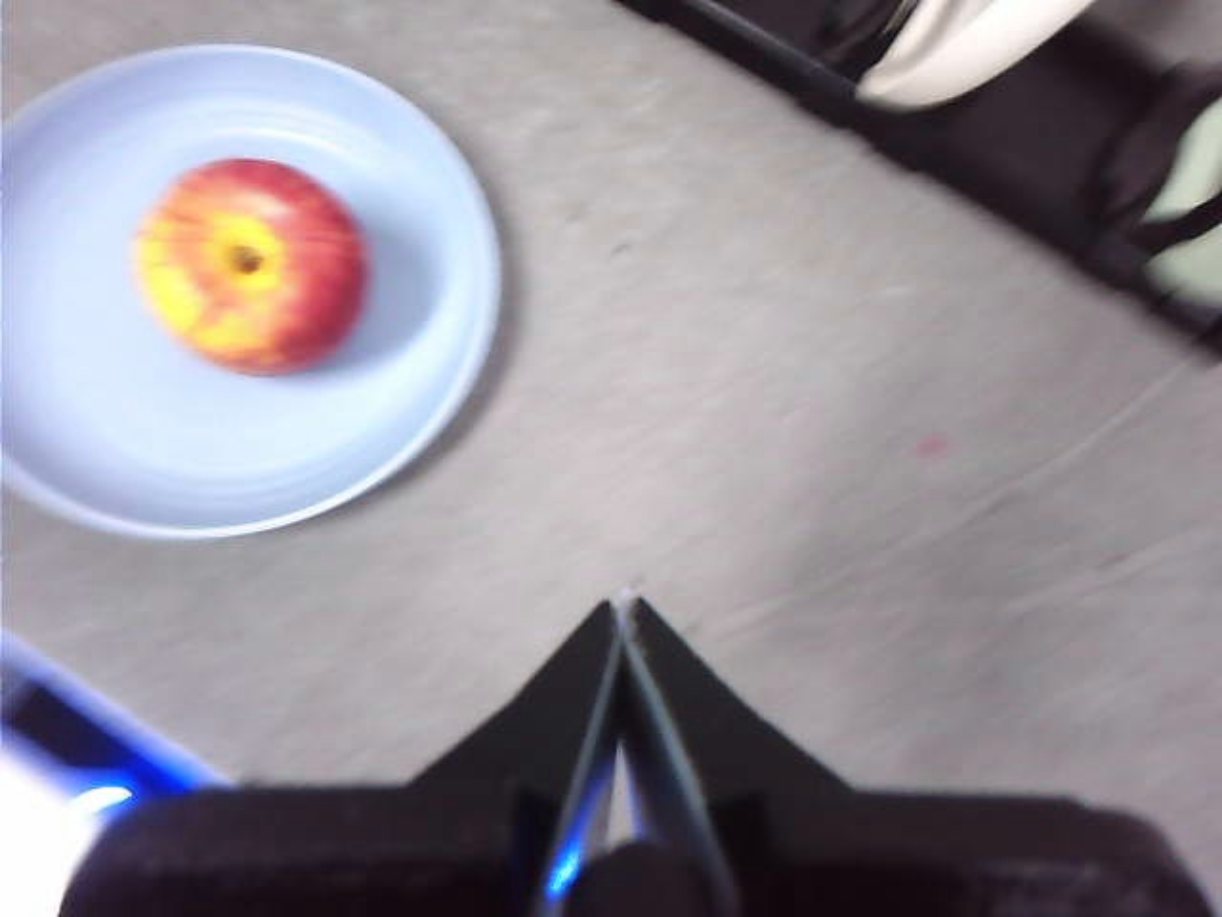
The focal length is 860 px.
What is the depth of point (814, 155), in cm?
39.6
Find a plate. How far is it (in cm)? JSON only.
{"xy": [134, 438], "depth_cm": 31.7}
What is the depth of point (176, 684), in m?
0.30
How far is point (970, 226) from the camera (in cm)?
39.8
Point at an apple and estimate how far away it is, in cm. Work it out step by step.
Location: (249, 253)
Endpoints: (191, 346), (319, 184)
Size in pixels = sqrt((319 - 191)^2 + (346 - 184)^2) = 206 px
Physical size ≈ 7.0 cm
Distance from the camera = focal length * physical size / size in pixels = 860 * 7.0 / 206 = 29.2 cm
